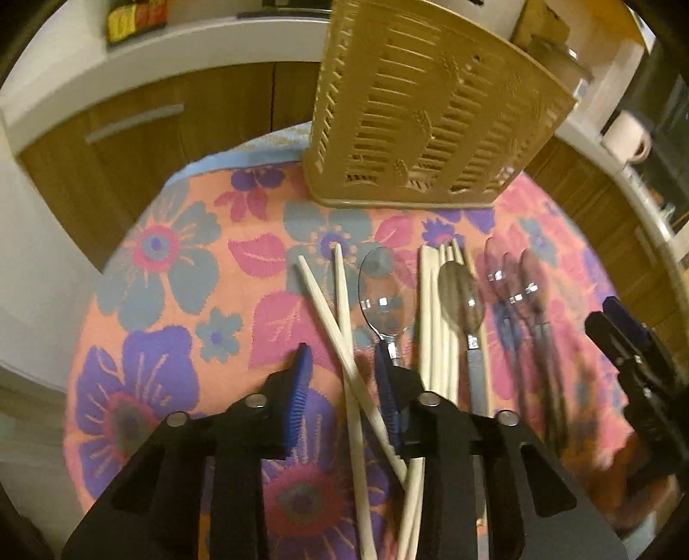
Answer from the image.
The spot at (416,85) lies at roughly 103 mm from the camera.
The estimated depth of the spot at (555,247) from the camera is 229 mm.
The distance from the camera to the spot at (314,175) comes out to 172 mm.
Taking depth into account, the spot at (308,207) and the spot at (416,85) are 106 mm apart.
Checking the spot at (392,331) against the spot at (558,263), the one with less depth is the spot at (392,331).
